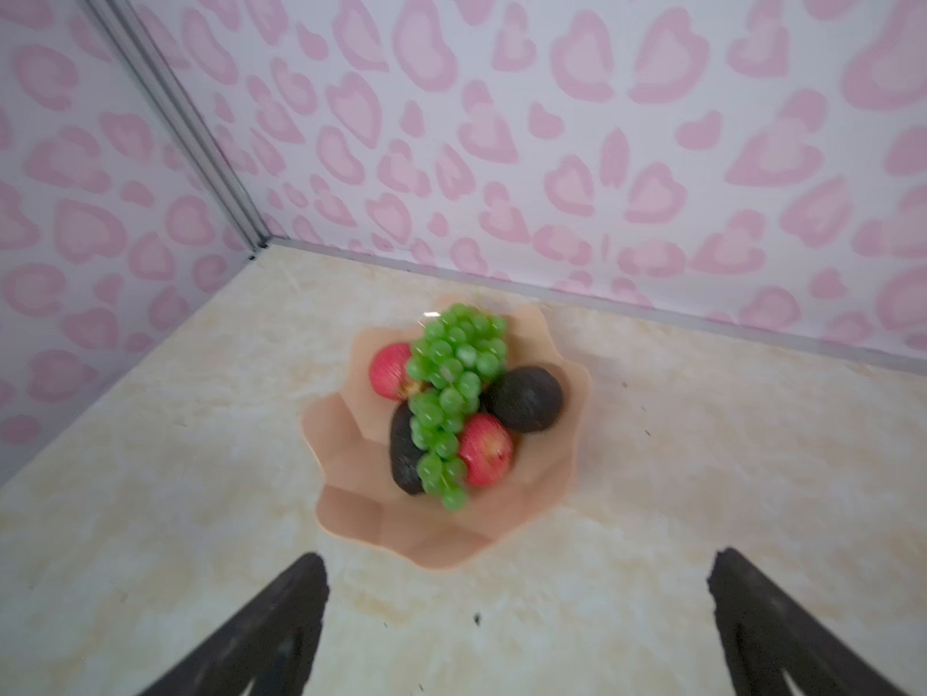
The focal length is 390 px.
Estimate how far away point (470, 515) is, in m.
0.323
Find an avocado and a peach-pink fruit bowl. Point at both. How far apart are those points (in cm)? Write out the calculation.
Avocado: at (524, 398), depth: about 32.3 cm
Peach-pink fruit bowl: at (365, 510), depth: about 31.6 cm
Gap across the image: about 15.4 cm
Depth gap = 32.3 - 31.6 = 0.7 cm
Straight-line distance = sqrt(gap across the image^2 + depth gap^2) = sqrt(15.4^2 + 0.7^2) = 15.4 cm
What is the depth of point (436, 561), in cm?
26.5
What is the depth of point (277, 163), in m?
0.563
